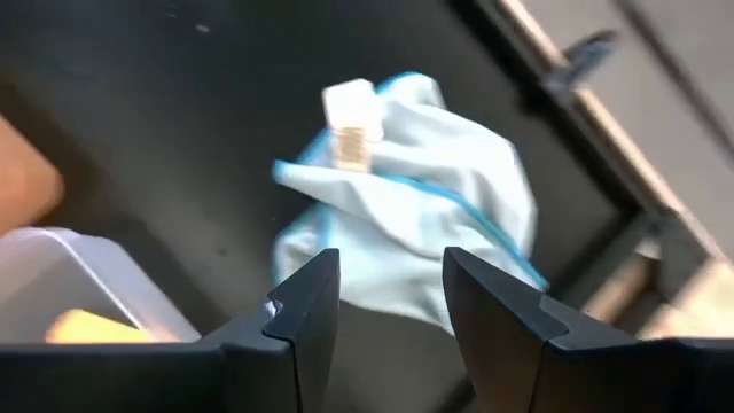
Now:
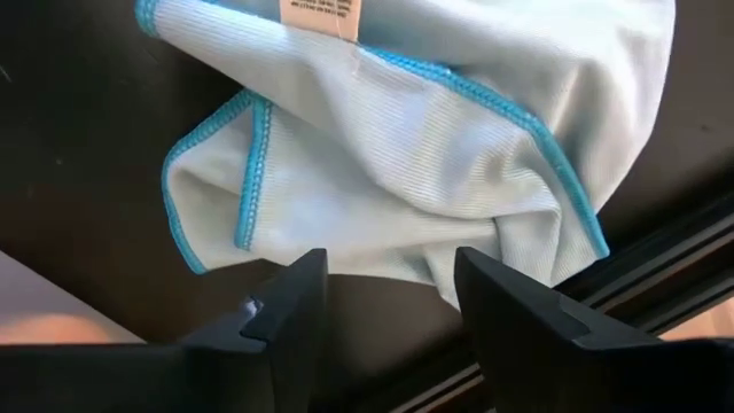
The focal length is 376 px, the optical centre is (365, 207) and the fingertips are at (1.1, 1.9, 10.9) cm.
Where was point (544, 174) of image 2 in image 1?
[476, 228]
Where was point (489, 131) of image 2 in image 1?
[439, 206]
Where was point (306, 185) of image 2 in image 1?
[351, 245]
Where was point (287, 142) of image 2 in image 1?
[339, 225]
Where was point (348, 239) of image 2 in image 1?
[375, 276]
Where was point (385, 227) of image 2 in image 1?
[396, 264]
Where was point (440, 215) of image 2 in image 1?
[424, 255]
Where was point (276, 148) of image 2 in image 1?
[335, 228]
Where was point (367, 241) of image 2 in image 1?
[386, 274]
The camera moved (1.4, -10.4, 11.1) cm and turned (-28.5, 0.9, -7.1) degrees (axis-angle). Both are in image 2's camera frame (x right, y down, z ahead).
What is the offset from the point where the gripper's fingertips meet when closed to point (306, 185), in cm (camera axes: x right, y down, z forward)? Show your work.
In image 1: (351, 245)
Lens distortion: small
Corrected for the turn = (351, 245) rotated by (28.5, -0.9, 7.1) degrees = (351, 47)
Shift in y = 47 - 185 = -138 px
Pixels from centre = 47 - 207 = -160 px
Depth = (focal length * move down - pixels from centre * move ahead) / shift = (376 * (-10.4) - (-160) * 11.1) / (-138) = (-3910.4 - (-1776)) / (-138) = -2134.4 / (-138) = 15.5 cm
Right of the camera = (x - centre x) * depth / focal length = (306 - 365) * 15.5 / 376 = -2.4 cm
Down from the camera = (y - centre y) * depth / focal length = (185 - 207) * 15.5 / 376 = -0.9 cm
From the fingertips = (right, down, depth) - fingertips = (-2.4, -0.9, 15.5) - (1.1, 1.9, 10.9) = (-3.5, -2.8, 4.6) cm
Is that point where the fingertips would close? no
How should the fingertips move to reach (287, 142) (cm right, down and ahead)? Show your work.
In image 1: (339, 225)
Lens distortion: small
Corrected for the turn = (339, 225) rotated by (28.5, -0.9, 7.1) degrees = (340, 22)
Shift in y = 22 - 142 = -120 px
Pixels from centre = 22 - 207 = -185 px
Depth = (focal length * move down - pixels from centre * move ahead) / shift = (376 * (-10.4) - (-185) * 11.1) / (-120) = (-3910.4 - (-2053.5)) / (-120) = -1856.9 / (-120) = 15.5 cm
Right of the camera = (x - centre x) * depth / focal length = (287 - 365) * 15.5 / 376 = -3.2 cm
Down from the camera = (y - centre y) * depth / focal length = (142 - 207) * 15.5 / 376 = -2.7 cm
From the fingertips = (right, down, depth) - fingertips = (-3.2, -2.7, 15.5) - (1.1, 1.9, 10.9) = (-4.3, -4.6, 4.6) cm
Is that point where the fingertips would close? no
